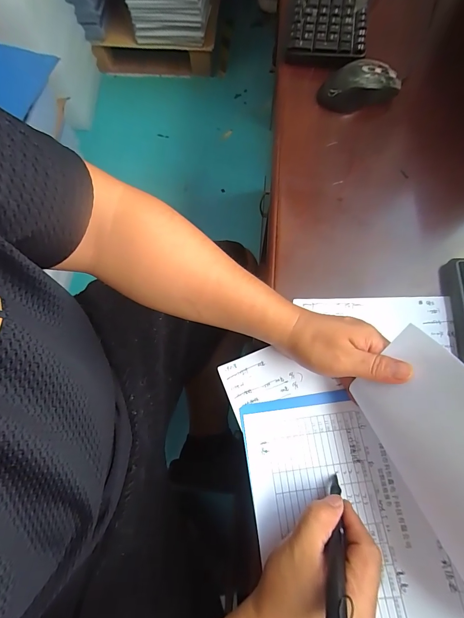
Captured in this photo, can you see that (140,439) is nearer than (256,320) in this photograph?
No

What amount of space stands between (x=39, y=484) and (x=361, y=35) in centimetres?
68.0

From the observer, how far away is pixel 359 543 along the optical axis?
0.814ft

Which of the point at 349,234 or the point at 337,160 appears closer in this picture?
the point at 349,234

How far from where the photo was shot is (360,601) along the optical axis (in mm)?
225

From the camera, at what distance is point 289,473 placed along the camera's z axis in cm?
32.1

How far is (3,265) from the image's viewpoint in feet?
0.74

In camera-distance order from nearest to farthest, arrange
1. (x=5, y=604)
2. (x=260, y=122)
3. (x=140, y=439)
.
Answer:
(x=5, y=604)
(x=140, y=439)
(x=260, y=122)

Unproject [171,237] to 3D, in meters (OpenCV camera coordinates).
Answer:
(-0.053, -0.063, 0.279)

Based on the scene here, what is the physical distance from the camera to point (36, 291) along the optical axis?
266mm

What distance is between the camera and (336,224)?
0.41 meters

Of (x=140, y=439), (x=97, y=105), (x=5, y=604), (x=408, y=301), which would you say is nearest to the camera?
(x=5, y=604)

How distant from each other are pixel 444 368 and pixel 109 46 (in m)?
1.60

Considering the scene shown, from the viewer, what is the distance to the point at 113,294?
46.0cm

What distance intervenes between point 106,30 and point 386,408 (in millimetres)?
1592

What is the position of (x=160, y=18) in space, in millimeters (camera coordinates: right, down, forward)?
(-260, -1058, 1144)

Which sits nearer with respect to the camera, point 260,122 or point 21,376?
point 21,376

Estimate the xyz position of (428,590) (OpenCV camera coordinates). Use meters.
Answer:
(0.174, 0.248, 0.283)

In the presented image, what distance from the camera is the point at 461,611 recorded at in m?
0.27

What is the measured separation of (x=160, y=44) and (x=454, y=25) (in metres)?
1.09

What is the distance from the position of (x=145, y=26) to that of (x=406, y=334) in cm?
148.6

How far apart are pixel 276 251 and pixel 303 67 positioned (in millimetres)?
307

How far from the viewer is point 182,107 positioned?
133.9 centimetres
